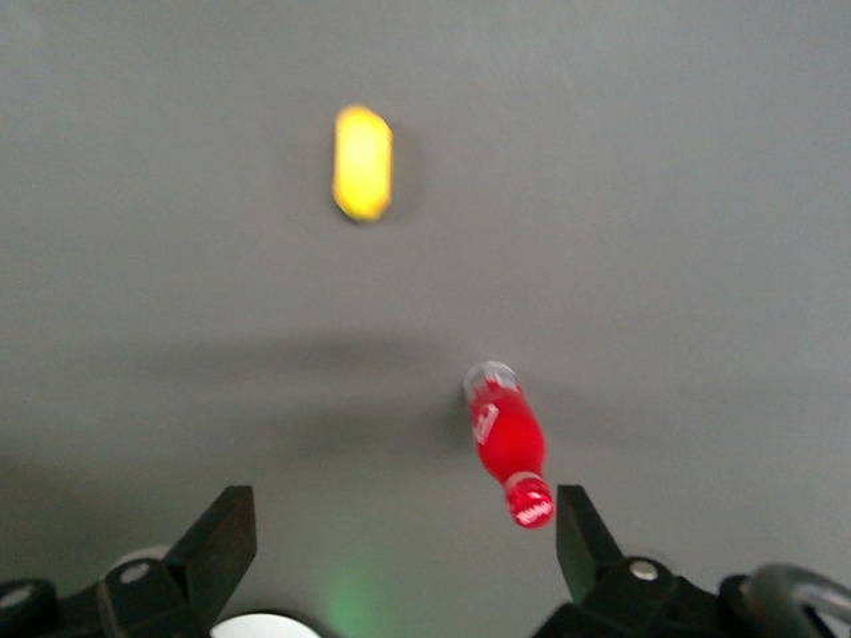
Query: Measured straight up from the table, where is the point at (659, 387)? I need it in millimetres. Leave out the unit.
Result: 0
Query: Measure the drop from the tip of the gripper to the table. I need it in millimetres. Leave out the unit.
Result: 312
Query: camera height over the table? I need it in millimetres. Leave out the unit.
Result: 447
